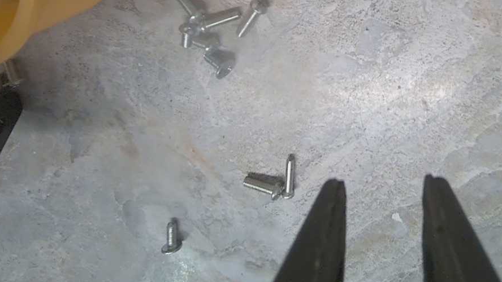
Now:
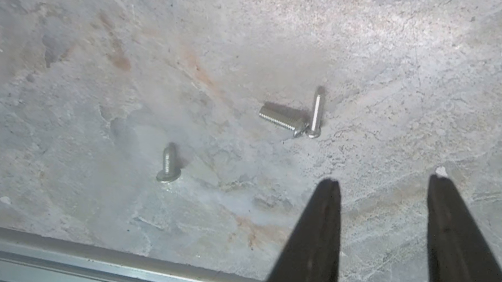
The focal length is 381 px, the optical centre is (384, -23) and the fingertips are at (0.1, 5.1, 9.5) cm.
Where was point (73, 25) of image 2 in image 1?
[93, 125]
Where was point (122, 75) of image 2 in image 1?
[132, 163]
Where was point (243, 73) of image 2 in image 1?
[229, 150]
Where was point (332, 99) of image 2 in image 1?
[301, 164]
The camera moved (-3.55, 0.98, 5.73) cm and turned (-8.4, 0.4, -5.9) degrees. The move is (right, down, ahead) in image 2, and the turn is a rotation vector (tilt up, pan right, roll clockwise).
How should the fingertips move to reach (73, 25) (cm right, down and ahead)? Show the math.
Same point in image 1: (93, 125)
Lens distortion: small
With the camera's turn undone = (93, 125) rotated by (8.4, -0.4, 5.9) degrees = (90, 35)
Parallax in x = 90 - 73 = 17 px
Pixels from centre = 90 - 384 = -294 px
Depth = (focal length · move right - pixels from centre · move ahead) / parallax = (381 · (-3.55) - (-294) · 5.73) / 17 = (-1352.55 - (-1684.62)) / 17 = 332.07 / 17 = 19.5 cm
Right of the camera ≈ -16.0 cm
Down from the camera ≈ 2.2 cm
Offset = (right, down, depth) - fingertips = (-16.0, 2.2, 19.5) - (0.1, 5.1, 9.5) = (-16.1, -2.9, 10.0) cm
Would closing now pinch that exact spot? no
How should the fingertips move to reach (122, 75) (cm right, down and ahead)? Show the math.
Same point in image 1: (132, 163)
Lens distortion: small
With the camera's turn undone = (132, 163) rotated by (8.4, -0.4, 5.9) degrees = (127, 74)
Parallax in x = 127 - 122 = 5 px, too small to triangulate
Depth by eye ≈ 19.9 cm
Right of the camera ≈ -13.7 cm
Down from the camera ≈ 4.7 cm
Offset = (right, down, depth) - fingertips = (-13.7, 4.7, 19.9) - (0.1, 5.1, 9.5) = (-13.8, -0.4, 10.4) cm
Would closing now pinch that exact spot? no
